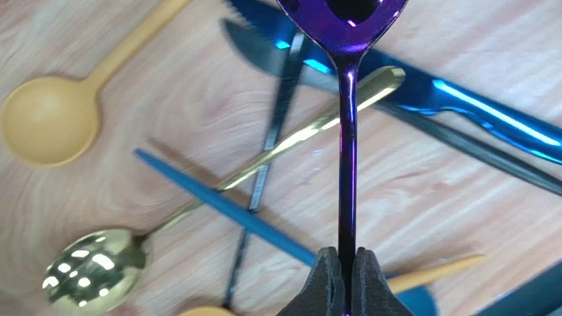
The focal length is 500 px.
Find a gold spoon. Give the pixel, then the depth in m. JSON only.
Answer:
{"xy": [89, 270], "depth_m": 0.256}

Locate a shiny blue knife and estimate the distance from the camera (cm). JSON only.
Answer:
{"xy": [500, 120], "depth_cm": 23.4}

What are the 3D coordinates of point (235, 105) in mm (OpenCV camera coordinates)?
(-21, -25, 255)

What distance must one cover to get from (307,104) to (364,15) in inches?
5.44

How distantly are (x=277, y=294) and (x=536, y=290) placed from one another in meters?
0.146

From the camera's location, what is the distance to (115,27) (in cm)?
25.5

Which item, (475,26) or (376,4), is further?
(475,26)

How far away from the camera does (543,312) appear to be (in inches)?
10.49

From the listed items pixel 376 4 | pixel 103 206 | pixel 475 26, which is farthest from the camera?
pixel 103 206

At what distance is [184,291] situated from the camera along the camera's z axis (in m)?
0.280

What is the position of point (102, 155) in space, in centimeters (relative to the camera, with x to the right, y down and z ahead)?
(-8.9, -0.1, 26.9)

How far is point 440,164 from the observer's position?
0.248 meters

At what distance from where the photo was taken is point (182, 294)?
28.0cm

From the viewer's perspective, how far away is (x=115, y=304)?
0.266 meters

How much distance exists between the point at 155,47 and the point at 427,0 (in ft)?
0.430

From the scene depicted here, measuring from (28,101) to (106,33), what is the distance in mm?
49

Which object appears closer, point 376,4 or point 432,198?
point 376,4

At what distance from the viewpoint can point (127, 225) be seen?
0.904 ft

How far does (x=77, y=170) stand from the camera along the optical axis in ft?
0.894
